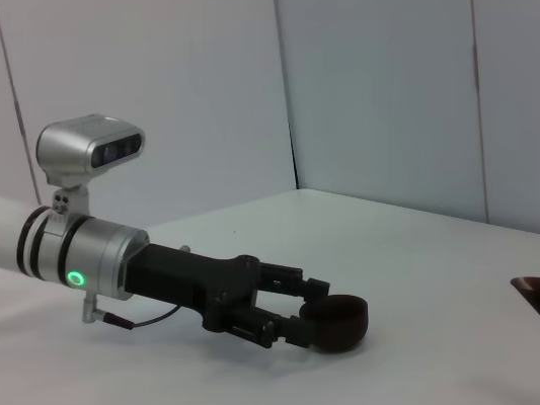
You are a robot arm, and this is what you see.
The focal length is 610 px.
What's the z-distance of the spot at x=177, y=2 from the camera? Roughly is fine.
88 cm.

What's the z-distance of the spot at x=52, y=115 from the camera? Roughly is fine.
83 cm.

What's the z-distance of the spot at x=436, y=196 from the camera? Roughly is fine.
78 cm.

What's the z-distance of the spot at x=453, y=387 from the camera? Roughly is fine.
39 cm.

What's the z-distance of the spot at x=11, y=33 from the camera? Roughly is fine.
78 cm.

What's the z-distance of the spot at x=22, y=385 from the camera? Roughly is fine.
48 cm.

